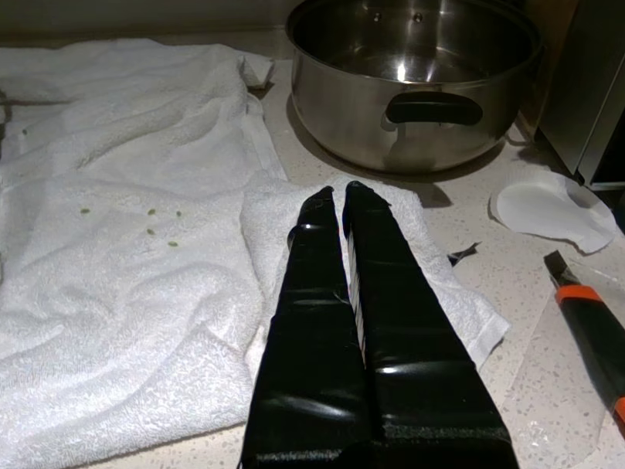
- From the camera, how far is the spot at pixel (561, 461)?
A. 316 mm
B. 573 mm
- A. 316 mm
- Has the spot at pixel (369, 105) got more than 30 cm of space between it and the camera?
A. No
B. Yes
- B. Yes
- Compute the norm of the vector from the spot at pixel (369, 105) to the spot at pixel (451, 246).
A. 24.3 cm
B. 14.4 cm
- B. 14.4 cm
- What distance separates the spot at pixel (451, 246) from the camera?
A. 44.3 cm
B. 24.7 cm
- A. 44.3 cm
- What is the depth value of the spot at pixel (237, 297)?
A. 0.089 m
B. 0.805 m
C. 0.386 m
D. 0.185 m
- C. 0.386 m
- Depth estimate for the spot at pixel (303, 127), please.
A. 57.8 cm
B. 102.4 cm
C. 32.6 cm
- A. 57.8 cm
